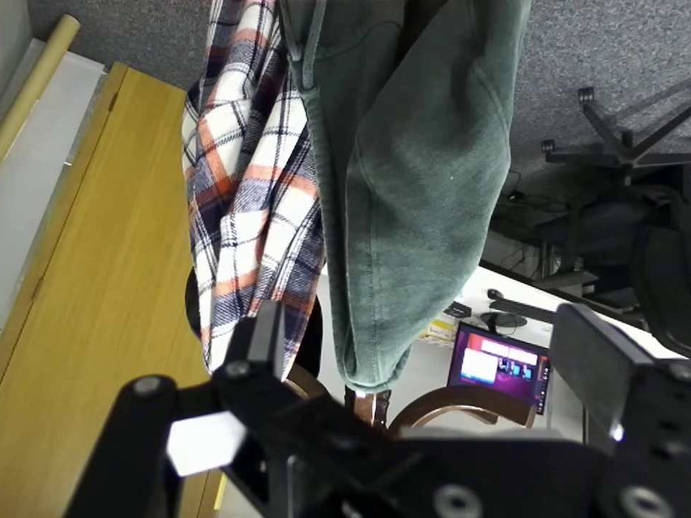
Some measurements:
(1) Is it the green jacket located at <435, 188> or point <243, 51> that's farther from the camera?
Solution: Point <243, 51>
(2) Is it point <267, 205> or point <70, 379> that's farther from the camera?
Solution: Point <70, 379>
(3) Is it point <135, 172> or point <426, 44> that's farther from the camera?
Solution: Point <135, 172>
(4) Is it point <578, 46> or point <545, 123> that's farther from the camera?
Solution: Point <545, 123>
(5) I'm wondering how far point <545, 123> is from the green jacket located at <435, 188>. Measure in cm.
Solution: 223 centimeters
